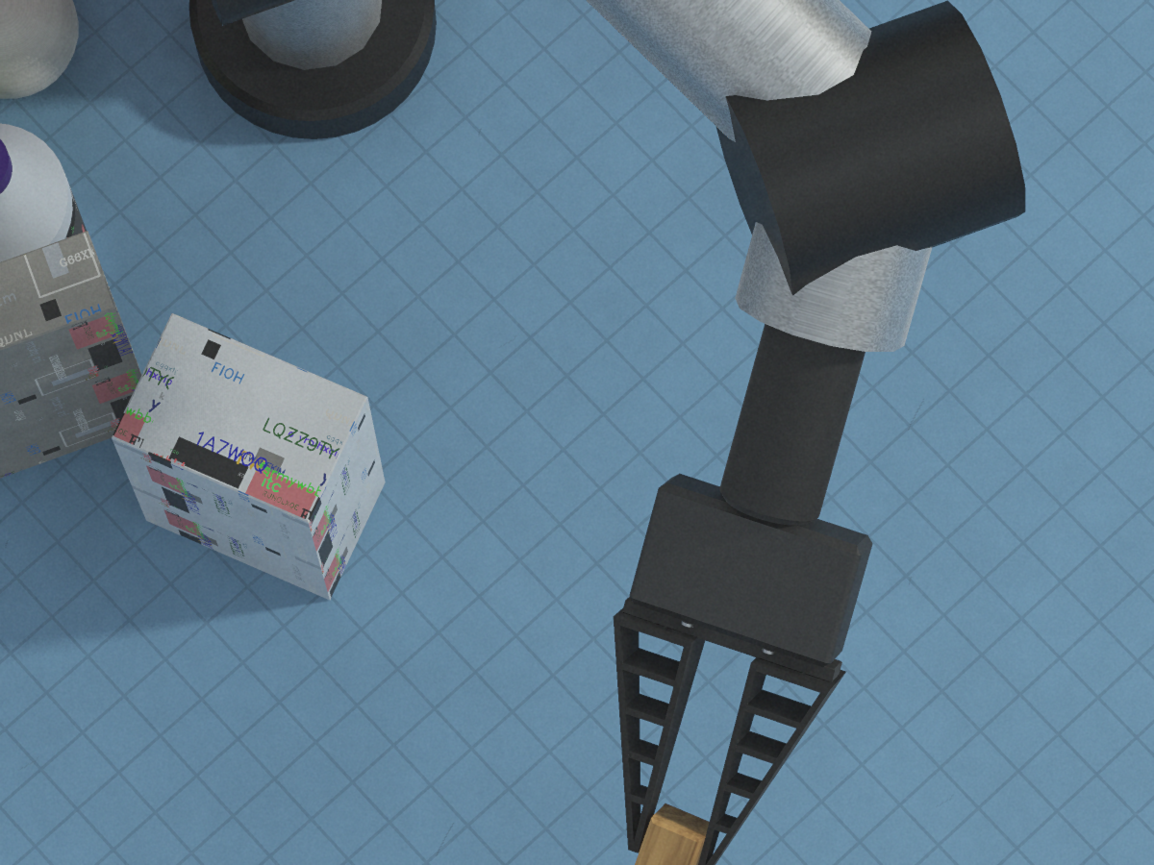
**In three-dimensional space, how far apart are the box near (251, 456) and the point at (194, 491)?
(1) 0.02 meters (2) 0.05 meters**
(2) 0.05 meters

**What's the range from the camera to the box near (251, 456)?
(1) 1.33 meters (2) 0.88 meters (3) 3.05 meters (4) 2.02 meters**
(4) 2.02 meters

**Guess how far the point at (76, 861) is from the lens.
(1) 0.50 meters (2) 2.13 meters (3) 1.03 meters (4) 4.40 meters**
(2) 2.13 meters

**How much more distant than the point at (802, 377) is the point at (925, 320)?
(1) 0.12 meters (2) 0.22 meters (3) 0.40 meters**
(3) 0.40 meters

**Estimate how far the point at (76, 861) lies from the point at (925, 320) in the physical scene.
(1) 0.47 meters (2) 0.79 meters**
(1) 0.47 meters

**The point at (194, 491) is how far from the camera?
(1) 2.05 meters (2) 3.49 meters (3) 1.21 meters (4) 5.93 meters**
(1) 2.05 meters

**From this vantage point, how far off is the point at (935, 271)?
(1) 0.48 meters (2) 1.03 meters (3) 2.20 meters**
(3) 2.20 meters

